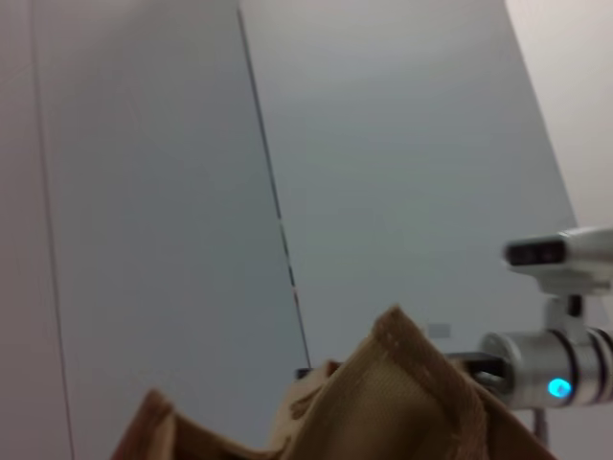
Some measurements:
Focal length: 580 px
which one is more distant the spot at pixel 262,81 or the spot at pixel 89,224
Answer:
the spot at pixel 262,81
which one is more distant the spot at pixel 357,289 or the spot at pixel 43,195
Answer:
the spot at pixel 357,289
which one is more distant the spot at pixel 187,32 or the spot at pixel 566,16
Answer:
the spot at pixel 566,16
